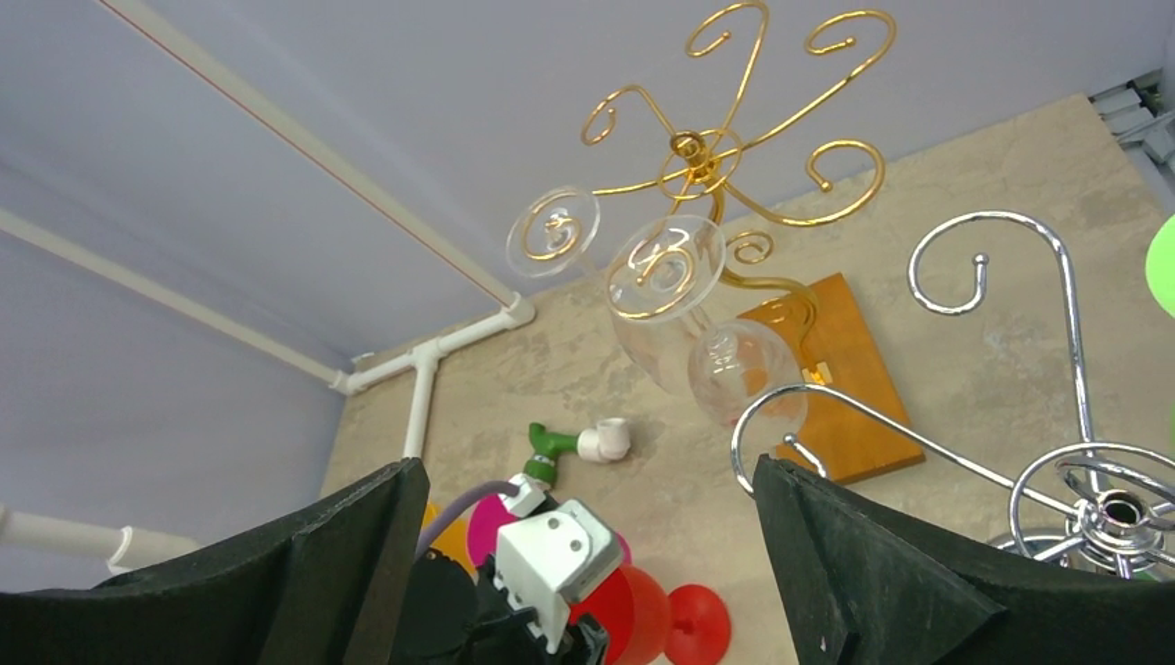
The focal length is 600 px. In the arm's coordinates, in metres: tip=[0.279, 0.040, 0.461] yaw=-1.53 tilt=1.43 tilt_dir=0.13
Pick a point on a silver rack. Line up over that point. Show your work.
Silver rack: at (1116, 527)
Spot straight below the gripper: (905, 646)
Error right in the picture ~ 0.111 m
Error up in the picture ~ -0.008 m (measured in the arm's xy plane; from this camera angle, the point appears above the landing spot)
Picture right, in the arm's axes = (cos(yaw), sin(yaw)) = (cos(-1.53), sin(-1.53)) = (0.041, -0.999)
Picture up, in the arm's axes = (-sin(yaw), cos(yaw)) = (0.999, 0.041)
Move = error right * picture right + error up * picture up = 0.111 * (0.041, -0.999) + (-0.008) * (0.999, 0.041) = (-0.003, -0.111) m
New position = tip + move = (0.279, 0.040) + (-0.003, -0.111) = (0.276, -0.071) m
Distance to move = sqrt((-0.003)**2 + (-0.111)**2) = 0.111 m
Lined up before the move (within 0.02 m)? 0.111 >= 0.02, so no
